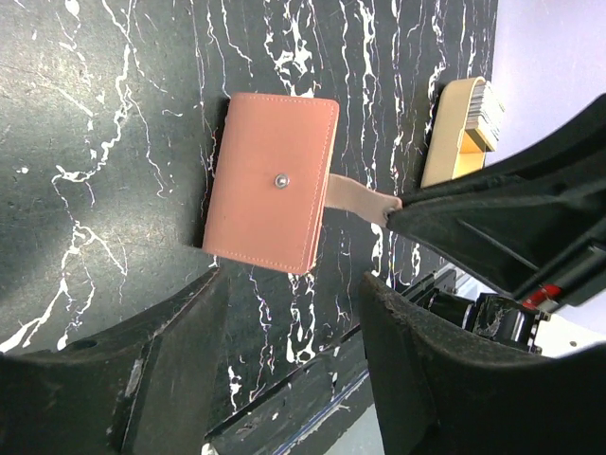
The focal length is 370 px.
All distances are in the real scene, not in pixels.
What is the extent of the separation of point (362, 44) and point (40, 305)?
1.084ft

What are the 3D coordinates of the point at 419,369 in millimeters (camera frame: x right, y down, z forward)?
(25, 28, 74)

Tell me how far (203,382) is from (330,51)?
293mm

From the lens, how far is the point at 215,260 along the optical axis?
260mm

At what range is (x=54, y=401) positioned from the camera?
4.9 centimetres

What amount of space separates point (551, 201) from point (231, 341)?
22.5 cm

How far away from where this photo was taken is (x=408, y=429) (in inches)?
3.20

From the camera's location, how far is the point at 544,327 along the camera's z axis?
0.44 metres

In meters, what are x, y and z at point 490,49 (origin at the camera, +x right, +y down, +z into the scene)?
(0.320, -0.297, 0.606)

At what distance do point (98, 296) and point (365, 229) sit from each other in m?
0.27

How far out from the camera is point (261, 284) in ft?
0.98

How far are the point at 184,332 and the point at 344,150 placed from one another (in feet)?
0.94

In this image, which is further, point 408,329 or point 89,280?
point 89,280

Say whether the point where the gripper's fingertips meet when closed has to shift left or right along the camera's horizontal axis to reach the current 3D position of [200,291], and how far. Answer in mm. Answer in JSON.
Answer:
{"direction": "left", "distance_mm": 28}

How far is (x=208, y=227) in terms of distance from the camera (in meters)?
0.24

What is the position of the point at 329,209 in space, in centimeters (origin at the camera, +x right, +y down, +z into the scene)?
(3.1, -1.9, 34.9)

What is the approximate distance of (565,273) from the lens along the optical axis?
183 mm

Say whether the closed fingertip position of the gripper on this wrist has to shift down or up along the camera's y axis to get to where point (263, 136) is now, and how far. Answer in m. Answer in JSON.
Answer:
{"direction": "up", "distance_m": 0.076}

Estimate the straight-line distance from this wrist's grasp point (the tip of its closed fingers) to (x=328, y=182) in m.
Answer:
0.09

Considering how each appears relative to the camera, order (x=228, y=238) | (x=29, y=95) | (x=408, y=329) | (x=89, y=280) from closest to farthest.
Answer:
1. (x=408, y=329)
2. (x=29, y=95)
3. (x=89, y=280)
4. (x=228, y=238)

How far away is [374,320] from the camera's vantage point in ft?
0.38

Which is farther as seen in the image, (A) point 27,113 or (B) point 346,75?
(B) point 346,75

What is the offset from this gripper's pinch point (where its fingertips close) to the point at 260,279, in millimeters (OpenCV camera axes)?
(-26, 20, 147)

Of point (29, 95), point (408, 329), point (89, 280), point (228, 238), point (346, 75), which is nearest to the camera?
point (408, 329)

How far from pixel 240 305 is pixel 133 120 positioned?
150 mm

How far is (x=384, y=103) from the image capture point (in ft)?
1.29

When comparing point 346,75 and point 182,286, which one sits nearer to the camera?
point 182,286
